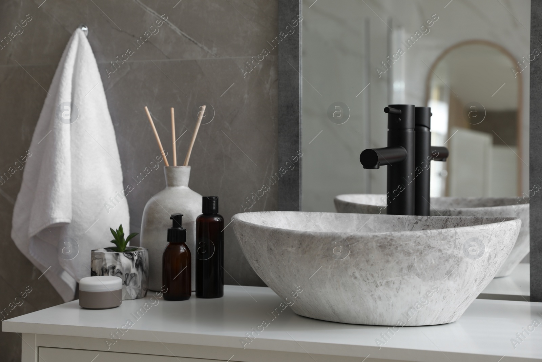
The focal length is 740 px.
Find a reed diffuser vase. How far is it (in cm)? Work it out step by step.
Position in the image: (162, 221)
Endpoints: (154, 290), (181, 166)
Size in the image = √((181 - 154)² + (290 - 166)²) = 127 px
Actual size ≈ 21.2 cm
Depth = focal length · actual size / size in the image = 740 · 21.2 / 127 = 123.5 cm
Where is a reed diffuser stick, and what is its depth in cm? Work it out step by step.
Position in the image: (195, 134)
Endpoints: (185, 165), (204, 105)
Size in the image = √((204 - 185)² + (165 - 105)²) = 63 px
Actual size ≈ 11.3 cm
Depth = focal length · actual size / size in the image = 740 · 11.3 / 63 = 132.7 cm
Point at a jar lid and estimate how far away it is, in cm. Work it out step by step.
Position in the image: (100, 283)
Endpoints: (79, 284), (122, 283)
Size in the image = √((122 - 79)² + (284 - 283)²) = 43 px
Actual size ≈ 6.5 cm
Depth = focal length · actual size / size in the image = 740 · 6.5 / 43 = 111.9 cm
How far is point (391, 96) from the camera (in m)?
1.233
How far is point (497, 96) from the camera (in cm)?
119.8
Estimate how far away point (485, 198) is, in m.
1.203
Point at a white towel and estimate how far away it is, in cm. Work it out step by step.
Position in the image: (70, 174)
Endpoints: (61, 296), (83, 33)
Size in the image = √((83 - 61)² + (296 - 33)²) = 264 px
Actual size ≈ 47.7 cm
Depth = focal length · actual size / size in the image = 740 · 47.7 / 264 = 133.7 cm
